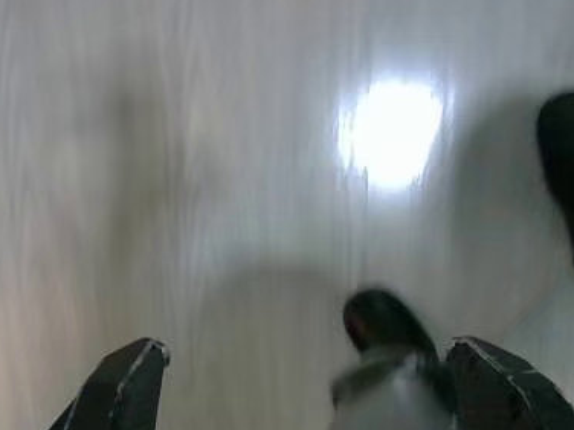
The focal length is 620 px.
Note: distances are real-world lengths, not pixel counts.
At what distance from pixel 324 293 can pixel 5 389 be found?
34.0 cm

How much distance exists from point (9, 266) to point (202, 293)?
0.633ft

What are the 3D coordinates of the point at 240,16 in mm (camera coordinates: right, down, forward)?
(-43, -179, 574)

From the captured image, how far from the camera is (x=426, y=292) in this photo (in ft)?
1.952

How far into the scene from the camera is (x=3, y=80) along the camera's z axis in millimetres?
587

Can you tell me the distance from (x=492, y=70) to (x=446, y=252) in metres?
0.170

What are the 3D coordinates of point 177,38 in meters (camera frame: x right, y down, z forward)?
(-0.101, -0.162, 0.583)

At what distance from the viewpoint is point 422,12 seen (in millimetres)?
575

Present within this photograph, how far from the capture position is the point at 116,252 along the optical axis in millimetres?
597

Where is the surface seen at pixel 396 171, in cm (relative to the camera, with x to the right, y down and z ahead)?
(10.1, -4.0, 58.6)

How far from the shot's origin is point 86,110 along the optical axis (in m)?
0.596

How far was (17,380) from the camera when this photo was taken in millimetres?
612

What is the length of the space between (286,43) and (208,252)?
20.6 centimetres

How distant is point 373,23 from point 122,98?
241 millimetres

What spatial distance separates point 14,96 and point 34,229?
0.127 m

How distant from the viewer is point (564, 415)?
80 millimetres

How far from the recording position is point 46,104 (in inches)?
23.23

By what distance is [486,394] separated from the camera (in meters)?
0.098
